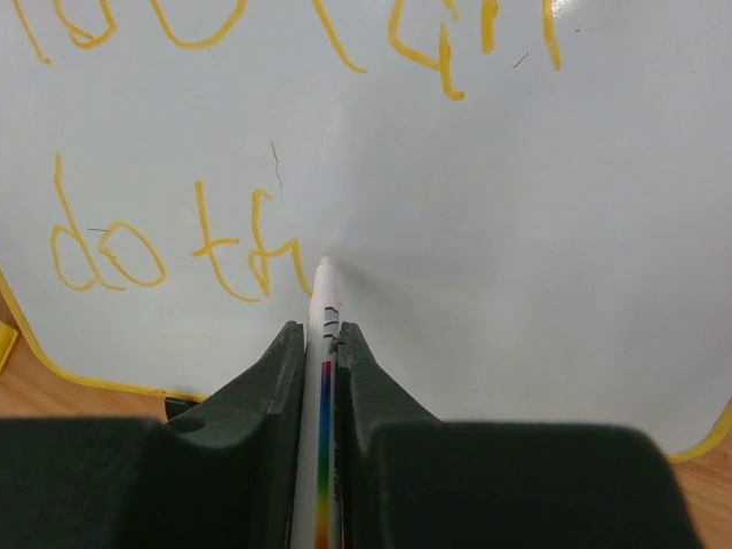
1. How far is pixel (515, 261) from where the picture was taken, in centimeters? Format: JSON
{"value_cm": 19}
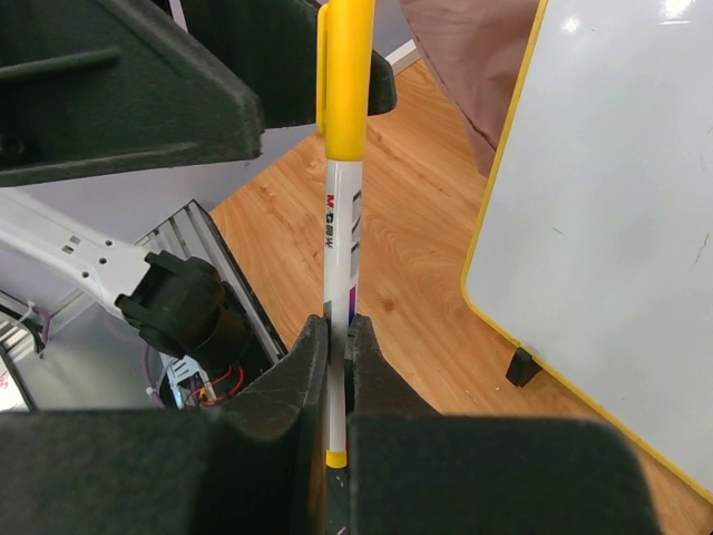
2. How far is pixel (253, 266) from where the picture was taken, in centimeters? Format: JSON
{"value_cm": 62}
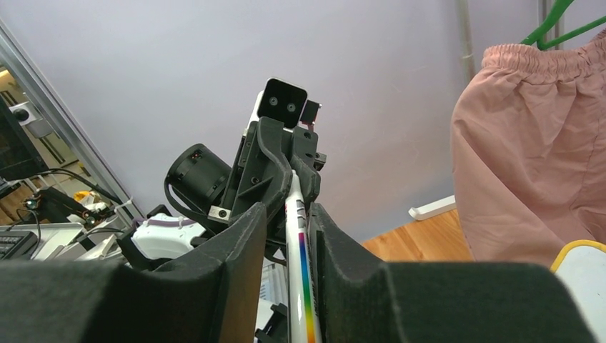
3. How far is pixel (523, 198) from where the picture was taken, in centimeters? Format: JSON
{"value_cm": 43}
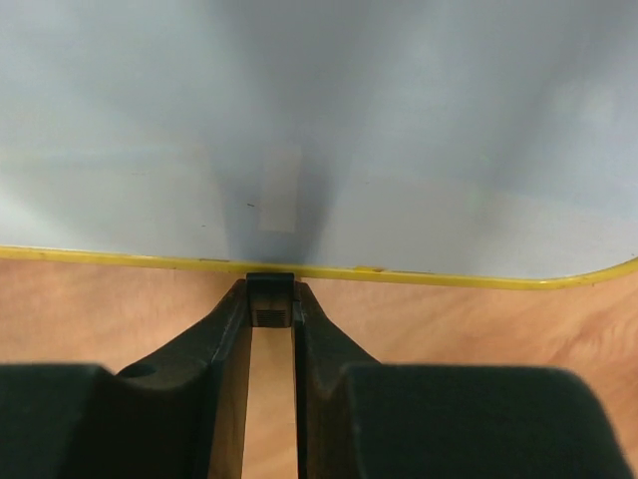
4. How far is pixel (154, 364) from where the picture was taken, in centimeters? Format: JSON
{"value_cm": 8}
